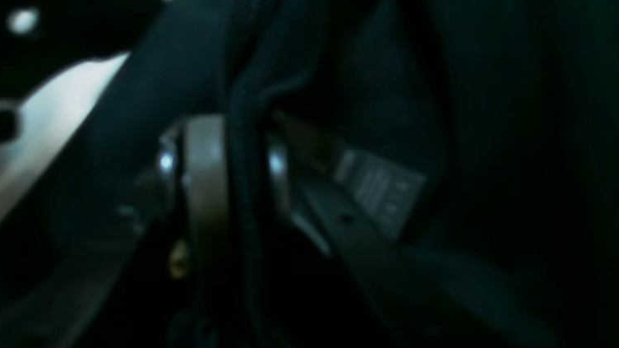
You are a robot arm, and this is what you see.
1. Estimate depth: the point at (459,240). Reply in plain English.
The distance between the lens and the point at (459,240) is 16.2 centimeters.
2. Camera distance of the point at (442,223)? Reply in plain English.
Relative to the camera, the point at (442,223) sits at a depth of 16.1 centimeters.
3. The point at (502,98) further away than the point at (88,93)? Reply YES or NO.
NO.
